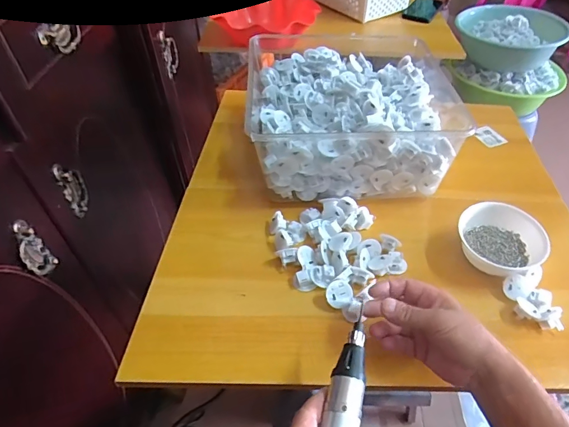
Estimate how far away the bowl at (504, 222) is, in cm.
56.8
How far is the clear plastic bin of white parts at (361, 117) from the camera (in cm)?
65.8
